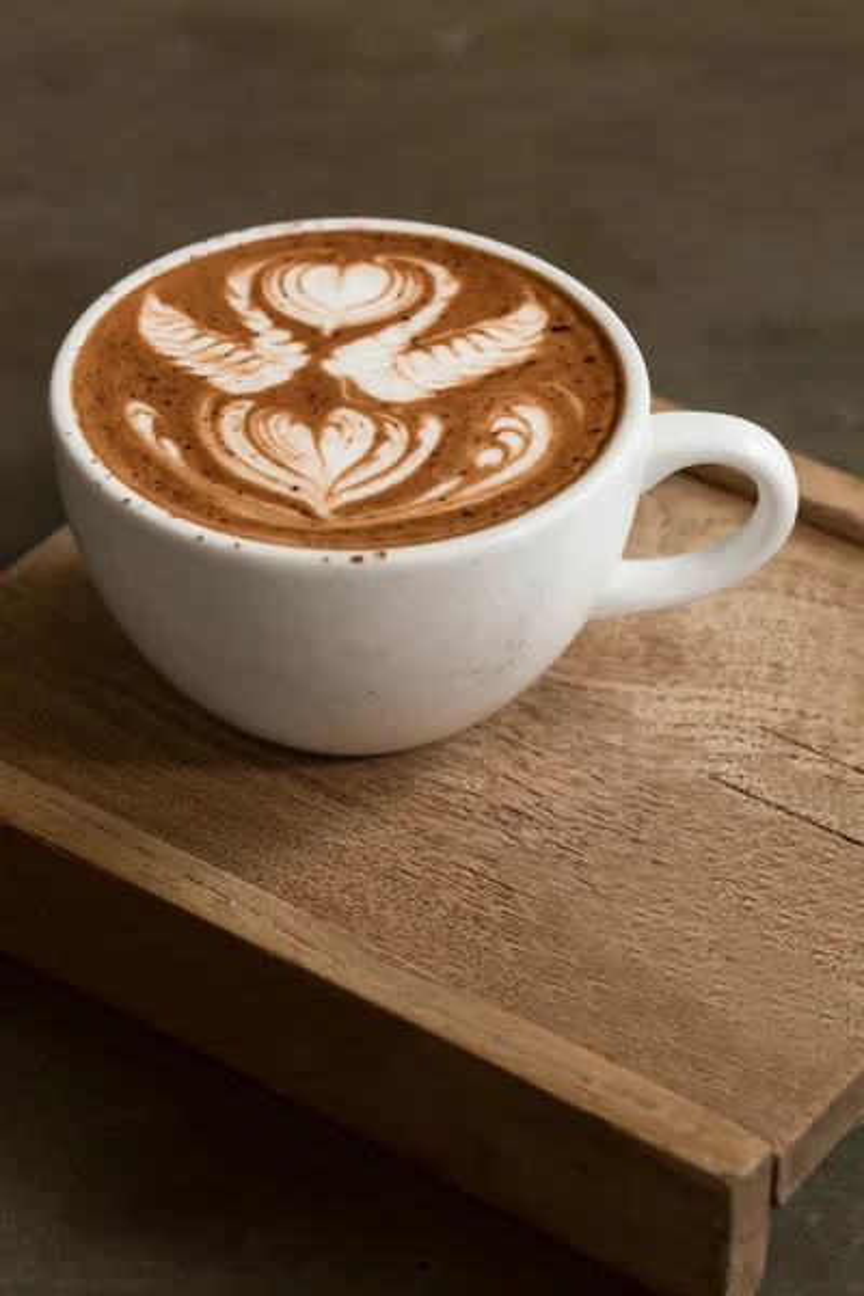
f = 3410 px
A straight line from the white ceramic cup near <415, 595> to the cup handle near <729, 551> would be 7 centimeters long.
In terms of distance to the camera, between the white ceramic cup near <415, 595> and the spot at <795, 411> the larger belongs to the spot at <795, 411>.
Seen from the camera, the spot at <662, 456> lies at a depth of 58 centimeters.
